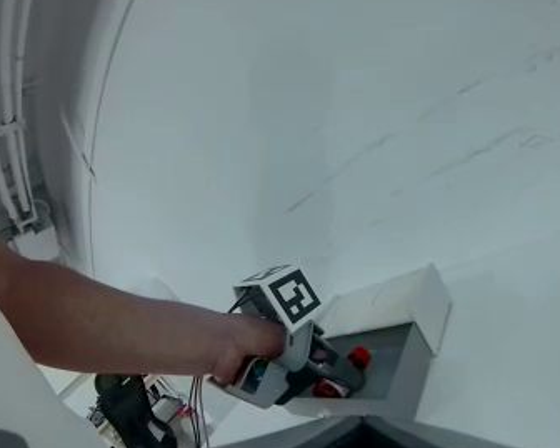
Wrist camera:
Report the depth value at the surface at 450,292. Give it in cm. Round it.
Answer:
34 cm.
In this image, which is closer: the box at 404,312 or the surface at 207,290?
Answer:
The box at 404,312.
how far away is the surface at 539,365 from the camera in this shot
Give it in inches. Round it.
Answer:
5 in.
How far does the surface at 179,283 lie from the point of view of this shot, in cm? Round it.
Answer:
119 cm.
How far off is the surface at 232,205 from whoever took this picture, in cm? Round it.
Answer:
77 cm.
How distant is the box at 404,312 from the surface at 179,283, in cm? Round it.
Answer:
112 cm.
